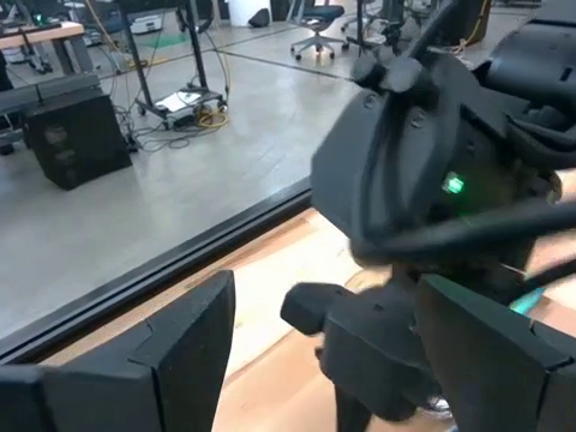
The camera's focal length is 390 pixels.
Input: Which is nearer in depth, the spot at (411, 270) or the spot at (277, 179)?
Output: The spot at (411, 270)
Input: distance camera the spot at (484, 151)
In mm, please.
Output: 146 mm
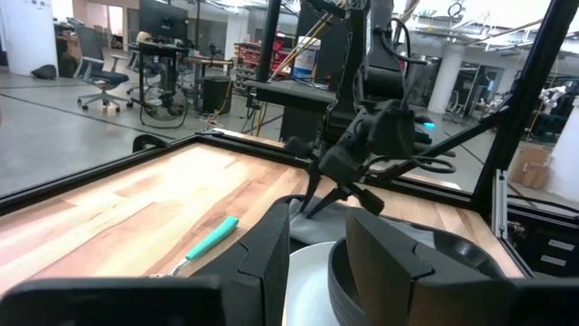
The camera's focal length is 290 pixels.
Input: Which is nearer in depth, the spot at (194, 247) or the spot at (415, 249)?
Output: The spot at (415, 249)
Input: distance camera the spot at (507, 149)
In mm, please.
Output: 658 mm
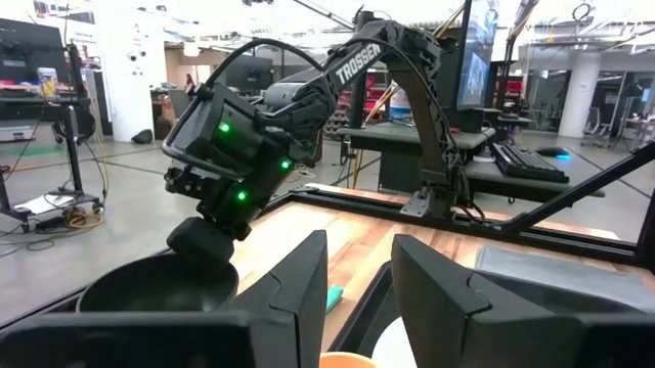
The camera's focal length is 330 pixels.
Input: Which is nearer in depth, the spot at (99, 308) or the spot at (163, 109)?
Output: The spot at (99, 308)
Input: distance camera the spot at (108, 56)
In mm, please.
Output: 5090 mm
